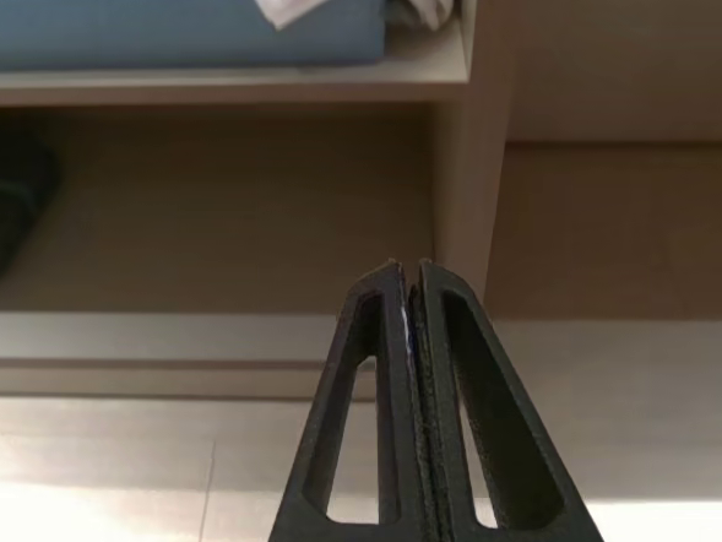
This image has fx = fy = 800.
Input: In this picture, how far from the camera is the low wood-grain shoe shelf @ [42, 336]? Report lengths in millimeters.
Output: 925 millimeters
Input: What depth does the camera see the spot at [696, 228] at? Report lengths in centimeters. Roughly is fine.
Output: 114 centimeters
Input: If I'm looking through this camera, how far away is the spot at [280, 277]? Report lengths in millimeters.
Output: 987 millimeters
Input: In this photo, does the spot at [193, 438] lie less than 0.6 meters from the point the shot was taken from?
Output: Nope
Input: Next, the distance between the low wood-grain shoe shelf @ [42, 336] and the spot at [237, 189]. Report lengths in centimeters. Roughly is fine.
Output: 33 centimeters
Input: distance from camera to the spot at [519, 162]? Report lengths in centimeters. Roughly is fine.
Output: 123 centimeters
